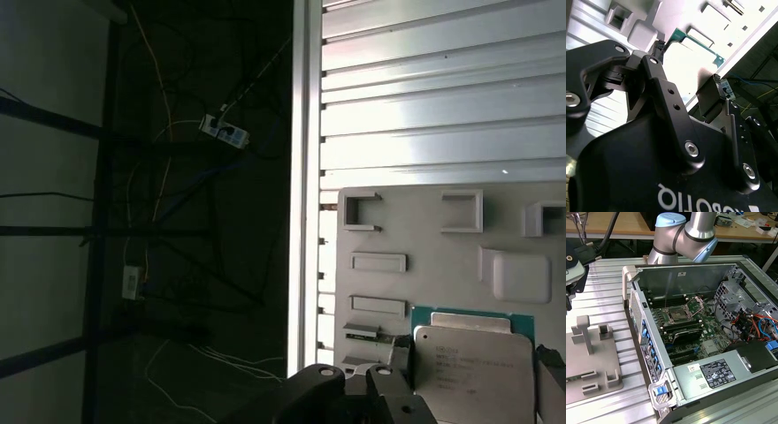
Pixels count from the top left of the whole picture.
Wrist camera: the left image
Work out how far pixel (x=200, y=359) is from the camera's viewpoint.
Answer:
139.7 cm
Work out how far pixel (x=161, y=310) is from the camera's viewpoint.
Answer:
149.8 cm
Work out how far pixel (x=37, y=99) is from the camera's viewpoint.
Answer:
138.3 cm
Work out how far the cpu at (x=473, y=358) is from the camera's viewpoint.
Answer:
13.8 cm
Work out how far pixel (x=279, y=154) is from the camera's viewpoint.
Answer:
130.4 cm
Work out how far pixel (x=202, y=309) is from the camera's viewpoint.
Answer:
140.9 cm
